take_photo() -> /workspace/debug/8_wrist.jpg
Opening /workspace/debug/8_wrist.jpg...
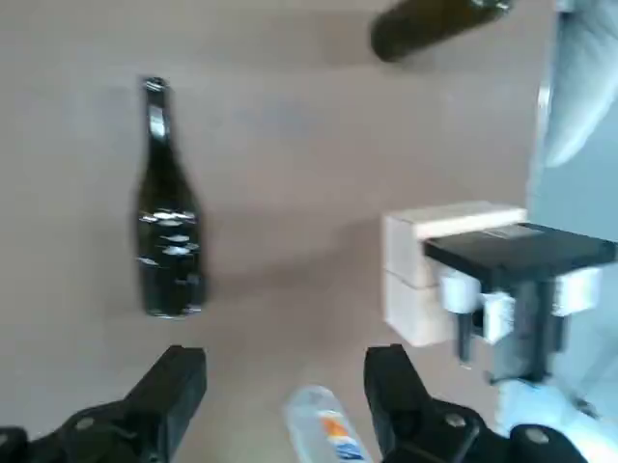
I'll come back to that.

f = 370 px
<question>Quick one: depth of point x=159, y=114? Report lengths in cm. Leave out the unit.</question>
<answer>45.9</answer>
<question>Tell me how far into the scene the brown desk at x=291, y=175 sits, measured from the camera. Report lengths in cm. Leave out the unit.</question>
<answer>56.2</answer>
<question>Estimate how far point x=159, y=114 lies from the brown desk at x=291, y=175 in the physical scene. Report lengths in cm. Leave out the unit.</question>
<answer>19.6</answer>
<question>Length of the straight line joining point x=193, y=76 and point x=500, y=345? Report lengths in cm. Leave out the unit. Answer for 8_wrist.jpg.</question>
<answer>51.8</answer>
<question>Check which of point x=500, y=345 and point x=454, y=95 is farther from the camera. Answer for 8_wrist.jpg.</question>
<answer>point x=454, y=95</answer>
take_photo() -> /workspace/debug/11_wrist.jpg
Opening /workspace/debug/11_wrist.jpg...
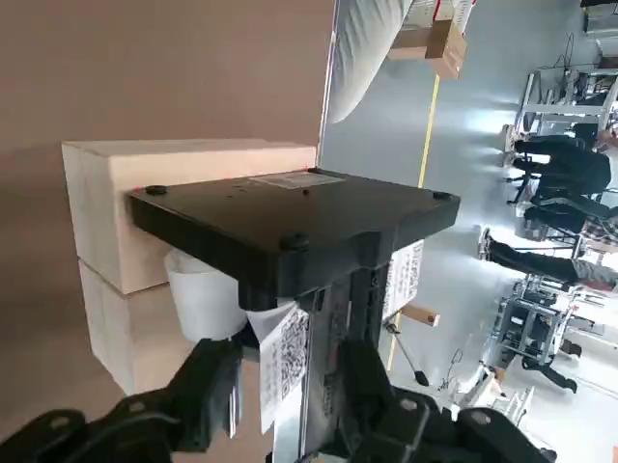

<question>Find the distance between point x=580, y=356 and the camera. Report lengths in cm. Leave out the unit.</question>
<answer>556.0</answer>
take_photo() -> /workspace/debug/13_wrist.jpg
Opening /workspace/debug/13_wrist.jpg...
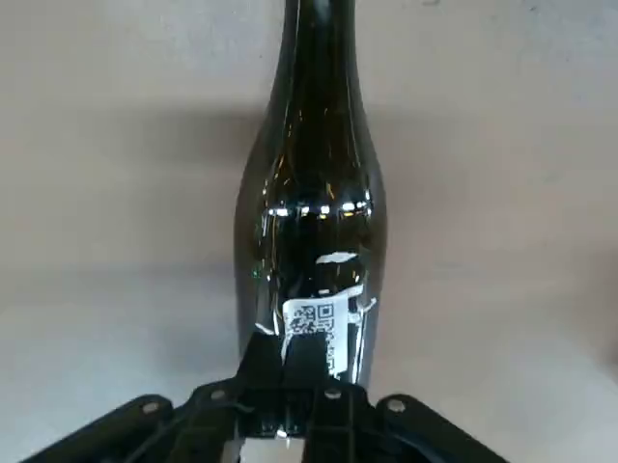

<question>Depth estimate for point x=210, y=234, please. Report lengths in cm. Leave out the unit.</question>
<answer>24.7</answer>
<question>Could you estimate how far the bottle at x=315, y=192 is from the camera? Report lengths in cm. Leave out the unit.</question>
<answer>17.9</answer>
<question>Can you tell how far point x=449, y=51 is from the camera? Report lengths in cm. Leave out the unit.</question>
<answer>21.8</answer>
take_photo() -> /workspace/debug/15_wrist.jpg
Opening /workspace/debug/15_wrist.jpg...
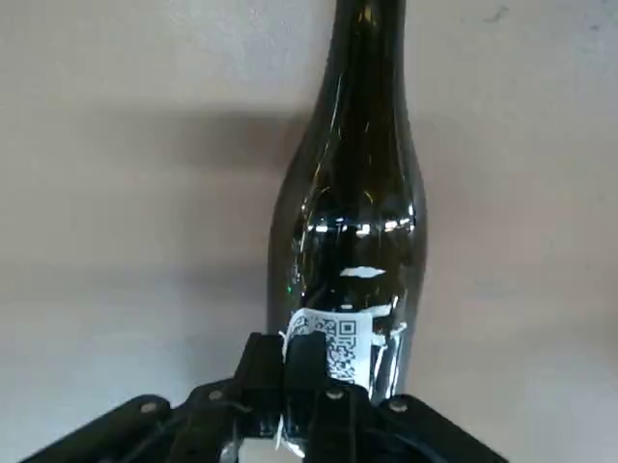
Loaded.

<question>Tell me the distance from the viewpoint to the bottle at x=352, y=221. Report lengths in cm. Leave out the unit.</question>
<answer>17.4</answer>
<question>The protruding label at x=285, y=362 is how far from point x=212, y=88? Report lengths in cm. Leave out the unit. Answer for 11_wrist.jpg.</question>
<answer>29.9</answer>
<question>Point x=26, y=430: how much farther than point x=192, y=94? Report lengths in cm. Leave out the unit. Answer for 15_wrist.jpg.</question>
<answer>8.3</answer>
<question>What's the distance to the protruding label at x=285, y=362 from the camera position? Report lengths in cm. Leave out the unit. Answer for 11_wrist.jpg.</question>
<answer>19.3</answer>
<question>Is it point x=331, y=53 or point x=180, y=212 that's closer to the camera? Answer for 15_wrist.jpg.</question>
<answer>point x=331, y=53</answer>
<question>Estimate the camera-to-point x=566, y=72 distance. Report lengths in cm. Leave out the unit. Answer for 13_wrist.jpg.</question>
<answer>23.2</answer>
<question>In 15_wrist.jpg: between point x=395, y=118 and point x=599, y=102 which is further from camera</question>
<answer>point x=599, y=102</answer>
